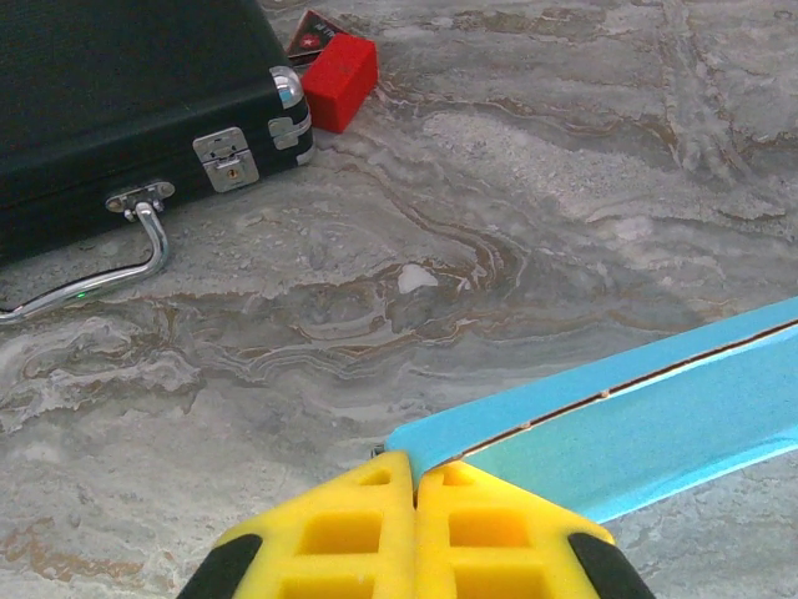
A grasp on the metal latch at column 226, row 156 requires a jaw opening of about 2.7 cm.
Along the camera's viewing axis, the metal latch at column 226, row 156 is 26.8 cm out.
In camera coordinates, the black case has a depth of 24.9 cm.
